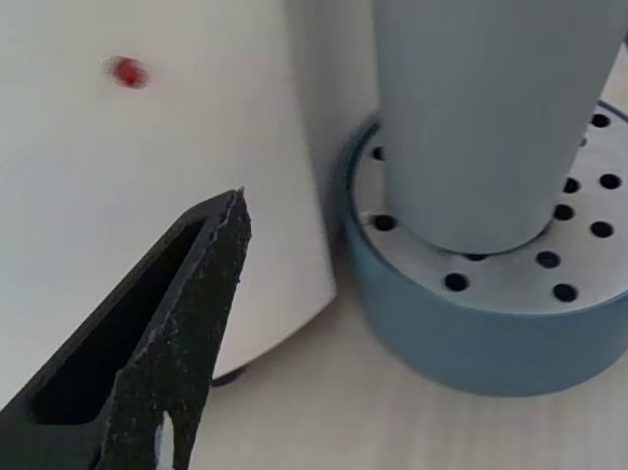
front-most of point (576, 5), the tray at (506, 319)	point (576, 5)
farther from camera (the cup at (506, 41) vs point (231, 154))	point (231, 154)
viewer distance to point (180, 130)	18.6 cm
proximity winner point (538, 279) vs point (130, 464)	point (130, 464)
depth at point (51, 152)	17.9 cm
